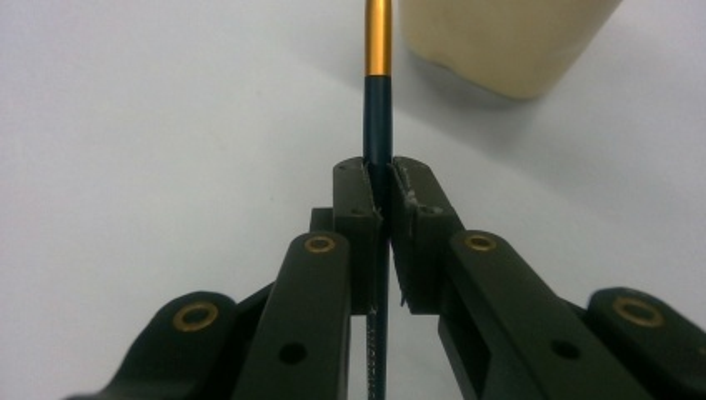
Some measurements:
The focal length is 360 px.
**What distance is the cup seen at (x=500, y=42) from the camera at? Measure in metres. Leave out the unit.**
0.147

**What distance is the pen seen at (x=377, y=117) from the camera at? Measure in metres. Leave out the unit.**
0.098

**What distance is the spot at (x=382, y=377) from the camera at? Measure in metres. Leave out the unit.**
0.114

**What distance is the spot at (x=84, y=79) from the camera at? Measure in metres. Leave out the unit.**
0.216

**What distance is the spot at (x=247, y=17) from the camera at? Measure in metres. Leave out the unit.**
0.214

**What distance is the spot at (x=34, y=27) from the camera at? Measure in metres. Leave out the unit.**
0.233

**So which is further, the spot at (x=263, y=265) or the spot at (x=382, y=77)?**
spot at (x=263, y=265)

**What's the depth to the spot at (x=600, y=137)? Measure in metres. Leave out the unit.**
0.169

